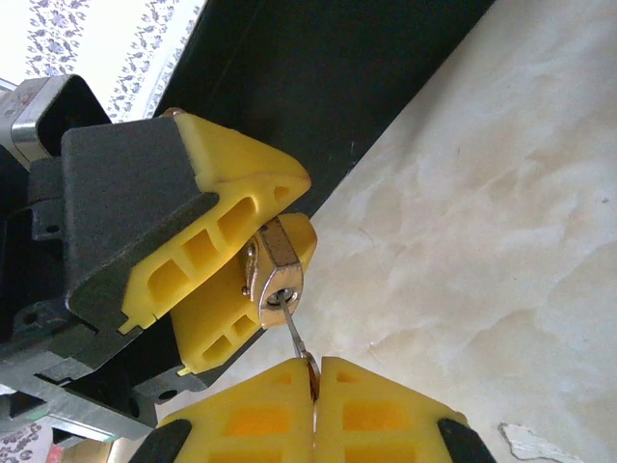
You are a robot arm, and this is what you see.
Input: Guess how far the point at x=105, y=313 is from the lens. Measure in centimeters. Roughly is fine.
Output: 8 cm
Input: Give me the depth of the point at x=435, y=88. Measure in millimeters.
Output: 148 mm
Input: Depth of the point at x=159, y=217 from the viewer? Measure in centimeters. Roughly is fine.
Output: 9 cm
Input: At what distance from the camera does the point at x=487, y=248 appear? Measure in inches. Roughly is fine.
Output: 4 in
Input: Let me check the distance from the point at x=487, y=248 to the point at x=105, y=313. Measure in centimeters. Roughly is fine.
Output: 10 cm
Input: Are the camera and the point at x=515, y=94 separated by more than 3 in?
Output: Yes
